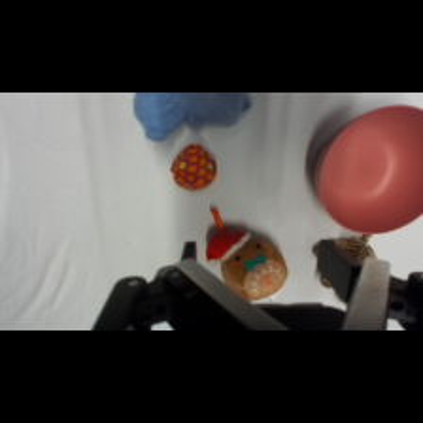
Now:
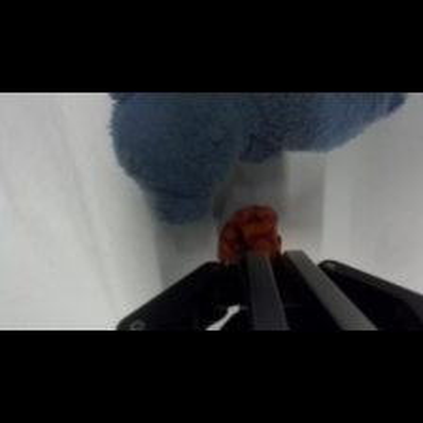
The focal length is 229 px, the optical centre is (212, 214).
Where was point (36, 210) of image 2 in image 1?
[89, 138]
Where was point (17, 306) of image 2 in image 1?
[70, 189]
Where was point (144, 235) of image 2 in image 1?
[140, 158]
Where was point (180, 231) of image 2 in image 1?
[158, 158]
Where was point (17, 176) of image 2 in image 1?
[83, 119]
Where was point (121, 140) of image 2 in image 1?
[137, 105]
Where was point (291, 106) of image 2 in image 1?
[202, 101]
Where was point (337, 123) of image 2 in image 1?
[221, 111]
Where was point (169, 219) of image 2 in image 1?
[150, 137]
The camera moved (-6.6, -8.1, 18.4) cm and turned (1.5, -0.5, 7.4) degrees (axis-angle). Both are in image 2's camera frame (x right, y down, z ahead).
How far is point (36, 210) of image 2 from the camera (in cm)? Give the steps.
Match in image 1: (89, 138)
Lens distortion: small
Corrected for the turn = (89, 138) rotated by (-1.5, 0.5, -7.4) degrees = (84, 161)
Disparity in y = 161 - 210 = -49 px
Pixels from centre = 161 - 214 = -53 px
Depth = (focal length * move down - pixels from centre * move ahead) / disparity = (229 * (-8.1) - (-53) * 18.4) / (-49) = (-1854.9 - (-975.2)) / (-49) = -879.7 / (-49) = 18.0 cm
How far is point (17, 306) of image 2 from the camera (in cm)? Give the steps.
Match in image 1: (70, 189)
Lens distortion: small
Corrected for the turn = (70, 189) rotated by (-1.5, 0.5, -7.4) degrees = (71, 213)
Disparity in y = 213 - 306 = -93 px
Pixels from centre = 213 - 214 = -1 px
Depth = (focal length * move down - pixels from centre * move ahead) / disparity = (229 * (-8.1) - (-1) * 18.4) / (-93) = (-1854.9 - (-18.4)) / (-93) = -1836.5 / (-93) = 19.7 cm
